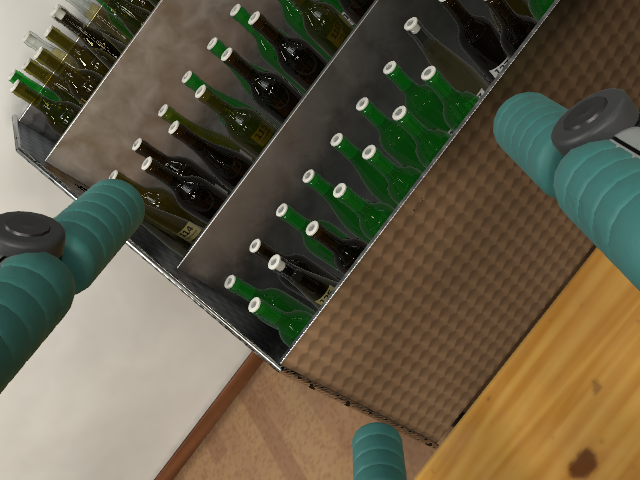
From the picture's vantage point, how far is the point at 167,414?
79.00 inches

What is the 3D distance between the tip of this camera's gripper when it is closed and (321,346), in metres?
0.959

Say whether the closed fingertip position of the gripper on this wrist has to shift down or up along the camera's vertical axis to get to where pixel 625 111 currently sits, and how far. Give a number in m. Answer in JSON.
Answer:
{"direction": "up", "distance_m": 0.033}

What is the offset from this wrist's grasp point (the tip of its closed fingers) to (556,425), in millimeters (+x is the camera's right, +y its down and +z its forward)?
(191, 143, 342)

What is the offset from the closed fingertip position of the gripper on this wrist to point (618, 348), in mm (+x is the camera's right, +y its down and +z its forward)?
(241, 78, 337)

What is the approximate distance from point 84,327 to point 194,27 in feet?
3.108

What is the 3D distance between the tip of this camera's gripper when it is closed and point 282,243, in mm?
1110

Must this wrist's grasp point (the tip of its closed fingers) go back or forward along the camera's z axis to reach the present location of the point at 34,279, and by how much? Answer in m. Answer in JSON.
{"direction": "back", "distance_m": 0.054}

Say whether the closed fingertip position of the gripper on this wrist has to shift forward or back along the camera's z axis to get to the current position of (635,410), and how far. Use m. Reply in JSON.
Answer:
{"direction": "forward", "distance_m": 0.306}

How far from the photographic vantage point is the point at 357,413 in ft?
5.547

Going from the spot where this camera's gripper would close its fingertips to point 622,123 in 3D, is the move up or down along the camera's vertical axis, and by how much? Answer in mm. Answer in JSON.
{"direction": "up", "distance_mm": 31}

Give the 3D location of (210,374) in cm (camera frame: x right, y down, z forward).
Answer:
(-36.1, 44.3, 202.0)

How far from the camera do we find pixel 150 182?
134.7 centimetres

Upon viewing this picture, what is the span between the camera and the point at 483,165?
3.648 feet

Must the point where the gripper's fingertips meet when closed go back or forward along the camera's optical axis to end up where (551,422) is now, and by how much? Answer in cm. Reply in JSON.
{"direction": "forward", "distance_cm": 34.6}

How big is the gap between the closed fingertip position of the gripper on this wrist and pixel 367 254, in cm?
91.0

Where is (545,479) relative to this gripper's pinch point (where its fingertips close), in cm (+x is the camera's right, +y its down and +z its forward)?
(17.7, 18.2, 32.7)

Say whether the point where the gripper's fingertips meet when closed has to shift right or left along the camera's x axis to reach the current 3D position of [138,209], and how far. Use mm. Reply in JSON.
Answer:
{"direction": "left", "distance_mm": 52}

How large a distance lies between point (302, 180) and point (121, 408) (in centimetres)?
110.9

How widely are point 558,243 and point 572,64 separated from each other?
0.373 metres
